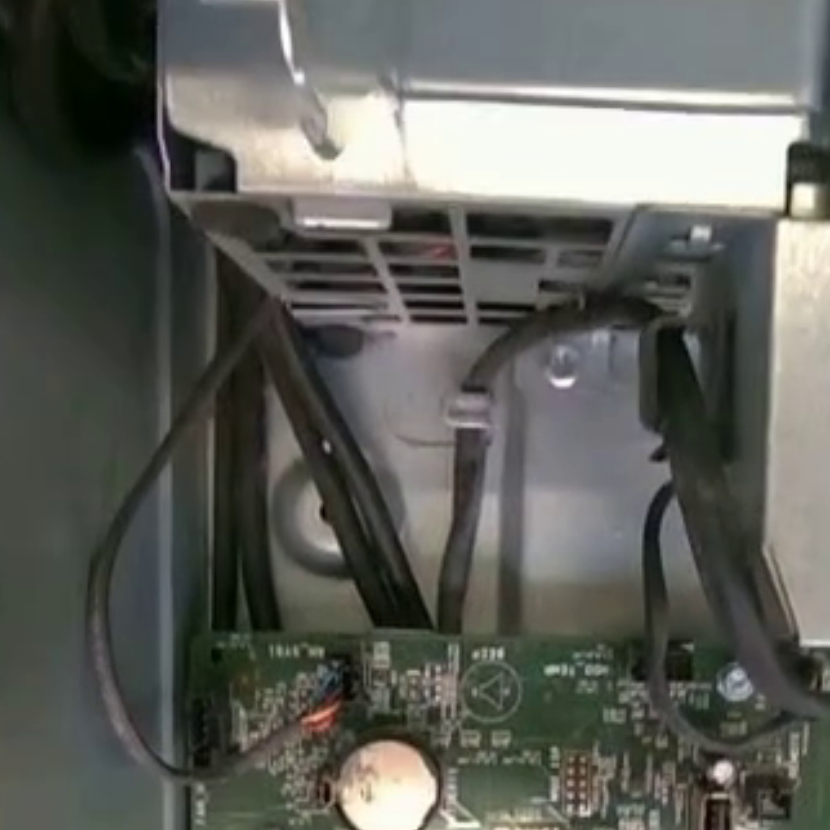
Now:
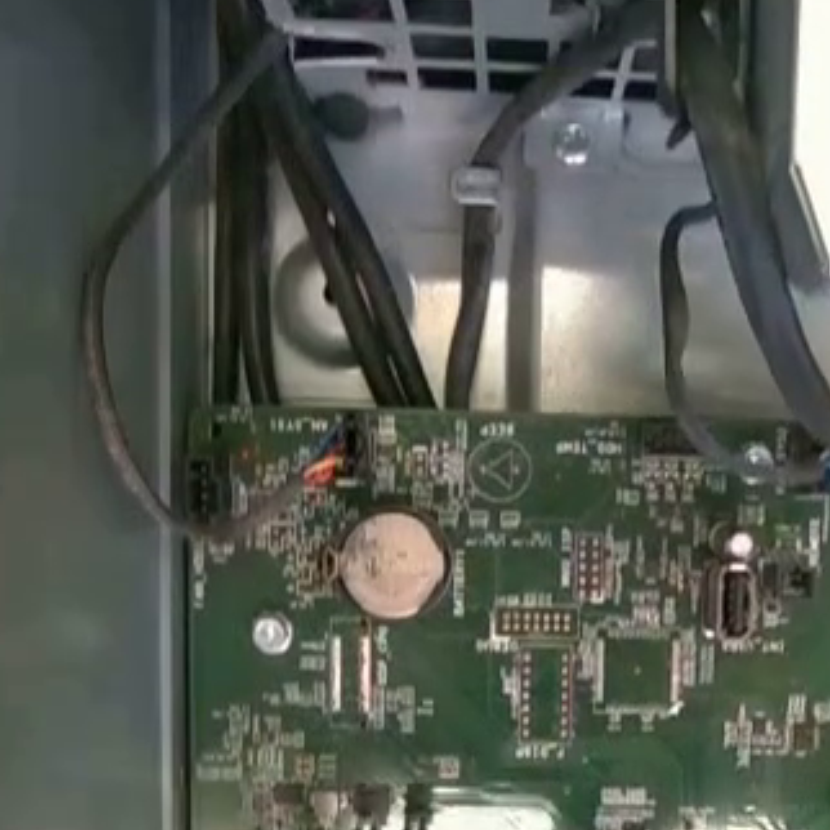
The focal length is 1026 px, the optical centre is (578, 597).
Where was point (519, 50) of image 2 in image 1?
[508, 307]
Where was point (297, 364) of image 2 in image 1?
[294, 574]
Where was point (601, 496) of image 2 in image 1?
[589, 715]
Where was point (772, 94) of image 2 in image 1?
[746, 460]
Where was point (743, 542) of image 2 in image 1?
[724, 769]
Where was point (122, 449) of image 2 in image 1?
[127, 726]
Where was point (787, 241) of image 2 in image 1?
[762, 594]
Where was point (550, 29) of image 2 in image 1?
[538, 299]
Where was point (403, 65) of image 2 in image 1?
[396, 313]
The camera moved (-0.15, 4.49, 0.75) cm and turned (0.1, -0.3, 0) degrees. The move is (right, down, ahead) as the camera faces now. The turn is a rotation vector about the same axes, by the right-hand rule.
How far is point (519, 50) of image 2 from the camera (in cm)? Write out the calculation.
Same point in image 1: (508, 307)
Lens distortion: small
Corrected for the turn = (508, 307) rotated by (-0.1, 0.3, 0) degrees = (513, 309)
Shift in y = 309 - 50 = 259 px
Pixels from centre = 309 - 597 = -288 px
Depth = (focal length * move down - pixels from centre * move ahead) / shift = (1026 * 4.49 - (-288) * 0.75) / 259 = (4606.74 - (-216)) / 259 = 4822.74 / 259 = 18.6 cm
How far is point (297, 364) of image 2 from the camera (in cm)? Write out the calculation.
Same point in image 1: (294, 574)
Lens distortion: small
Corrected for the turn = (294, 574) rotated by (-0.1, 0.3, 0) degrees = (300, 576)
Shift in y = 576 - 364 = 212 px
Pixels from centre = 576 - 597 = -21 px
Depth = (focal length * move down - pixels from centre * move ahead) / shift = (1026 * 4.49 - (-21) * 0.75) / 212 = (4606.74 - (-15.75)) / 212 = 4622.49 / 212 = 21.8 cm
